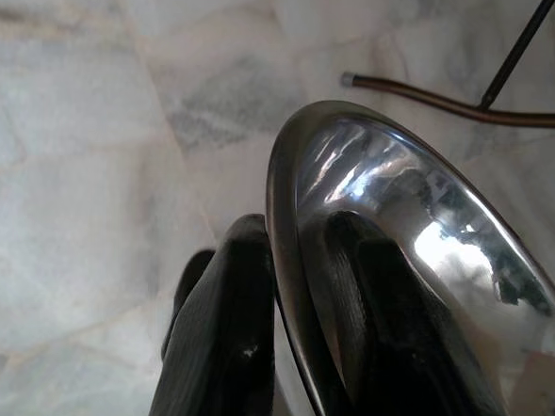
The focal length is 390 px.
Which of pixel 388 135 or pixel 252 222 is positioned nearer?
pixel 252 222

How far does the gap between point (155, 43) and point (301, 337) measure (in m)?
0.700

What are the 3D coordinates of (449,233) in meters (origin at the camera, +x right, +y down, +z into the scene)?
(0.086, 0.013, 0.193)

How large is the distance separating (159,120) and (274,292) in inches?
25.16

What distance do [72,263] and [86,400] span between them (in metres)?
0.217

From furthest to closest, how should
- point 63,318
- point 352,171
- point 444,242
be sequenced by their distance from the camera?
point 63,318 > point 444,242 > point 352,171

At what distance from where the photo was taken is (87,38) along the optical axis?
0.635 m

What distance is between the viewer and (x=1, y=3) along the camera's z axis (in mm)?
610

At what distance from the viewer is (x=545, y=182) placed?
2.802 ft

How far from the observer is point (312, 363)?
0.069 m

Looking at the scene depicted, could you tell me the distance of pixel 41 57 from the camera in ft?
2.028

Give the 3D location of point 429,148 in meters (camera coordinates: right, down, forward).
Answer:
(0.071, -0.028, 0.180)

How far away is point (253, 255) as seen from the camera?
75mm

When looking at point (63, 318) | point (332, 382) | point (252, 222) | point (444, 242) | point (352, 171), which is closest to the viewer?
point (332, 382)

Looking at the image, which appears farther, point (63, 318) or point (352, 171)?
point (63, 318)

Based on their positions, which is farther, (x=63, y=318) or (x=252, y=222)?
(x=63, y=318)

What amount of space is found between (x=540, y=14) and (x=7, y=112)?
3.076 ft

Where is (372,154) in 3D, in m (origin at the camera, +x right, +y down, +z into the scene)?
(0.041, -0.023, 0.165)

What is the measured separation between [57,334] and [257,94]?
521mm

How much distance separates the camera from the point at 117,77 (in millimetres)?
642

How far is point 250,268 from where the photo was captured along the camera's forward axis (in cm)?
7.1

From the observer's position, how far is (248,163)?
67.8cm

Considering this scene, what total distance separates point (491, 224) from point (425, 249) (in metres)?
0.036
